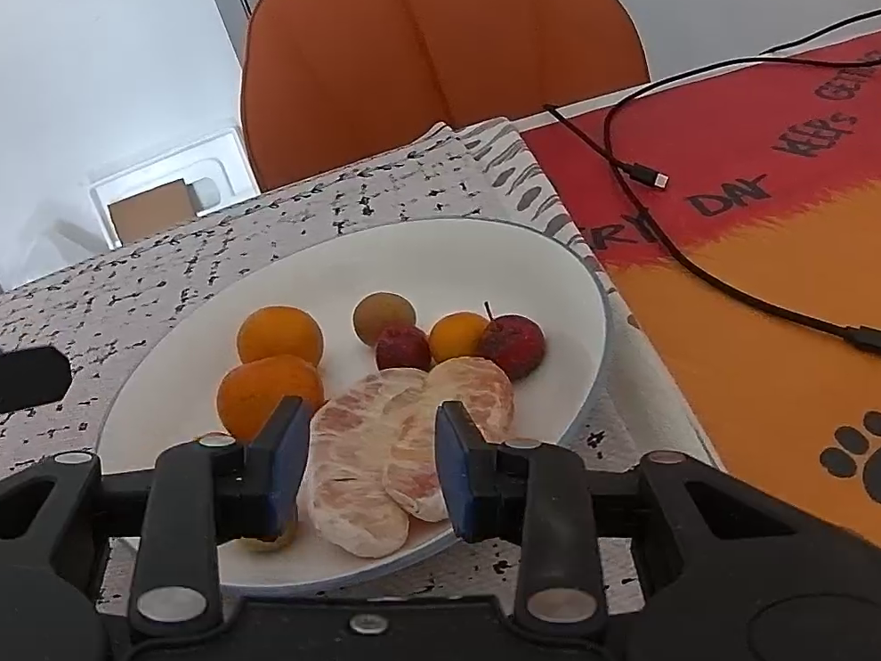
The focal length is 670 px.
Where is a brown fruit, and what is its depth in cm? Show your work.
Location: (382, 311)
Opposite edges: (354, 329), (408, 301)
Apparent size = √((408 − 354)² + (329 − 301)²) = 61 px
Physical size ≈ 2.7 cm
Distance = focal length × physical size / apparent size = 670 × 2.7 / 61 = 29.7 cm
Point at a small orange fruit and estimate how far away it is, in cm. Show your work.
Location: (278, 331)
Opposite edges: (238, 332), (322, 337)
Apparent size = √((322 − 238)² + (337 − 332)²) = 84 px
Physical size ≈ 3.7 cm
Distance = focal length × physical size / apparent size = 670 × 3.7 / 84 = 29.5 cm
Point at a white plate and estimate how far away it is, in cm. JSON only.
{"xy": [446, 263], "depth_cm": 30.5}
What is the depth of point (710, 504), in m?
0.08
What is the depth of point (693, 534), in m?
0.07
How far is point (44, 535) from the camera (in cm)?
6.6
